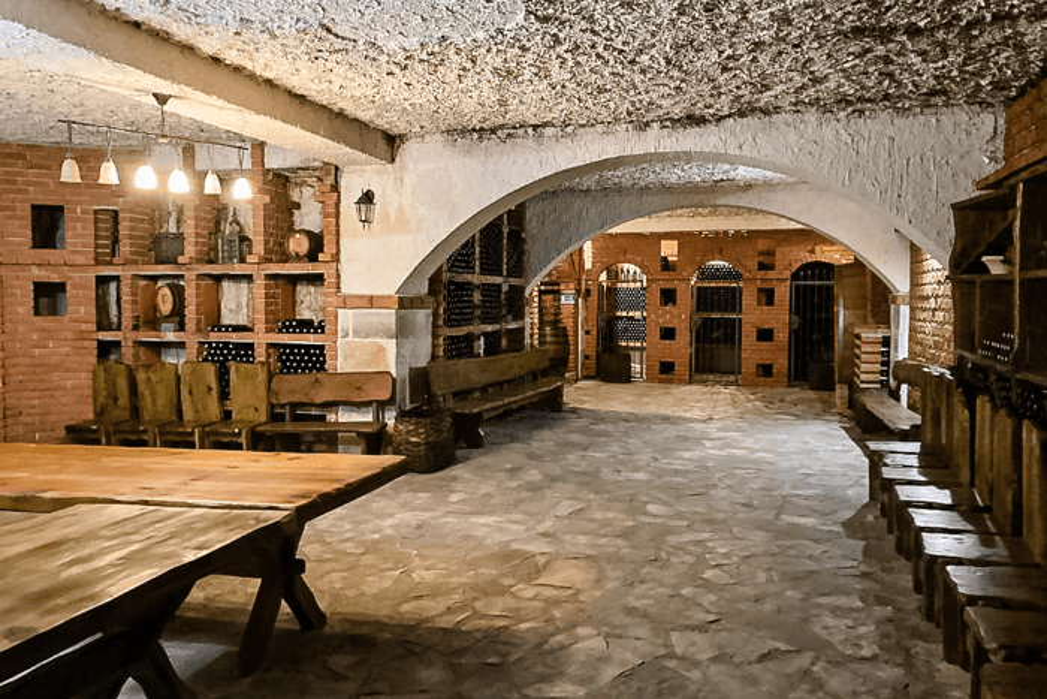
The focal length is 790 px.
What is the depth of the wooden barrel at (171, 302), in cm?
738.7
